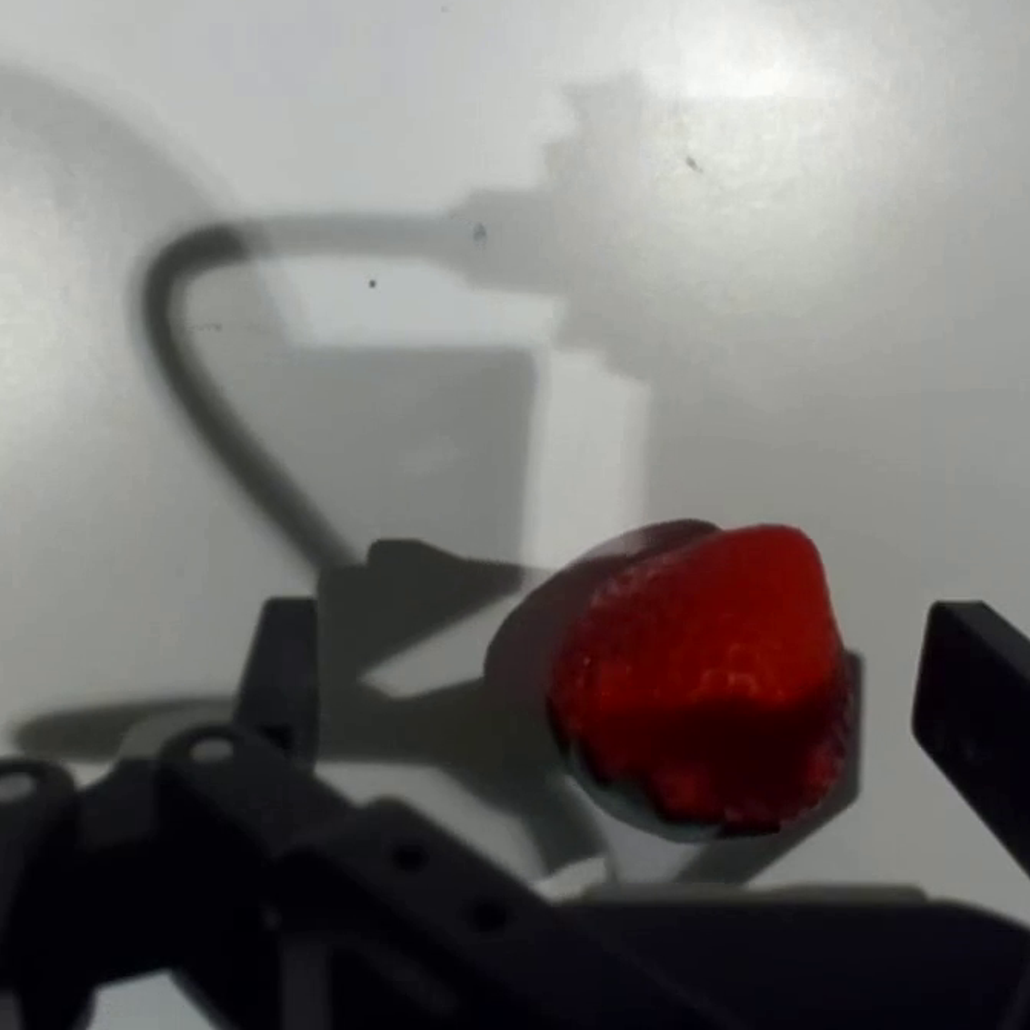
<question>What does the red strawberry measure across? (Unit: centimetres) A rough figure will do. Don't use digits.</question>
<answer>four centimetres</answer>
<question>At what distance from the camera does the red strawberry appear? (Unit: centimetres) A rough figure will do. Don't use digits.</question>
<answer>sixteen centimetres</answer>
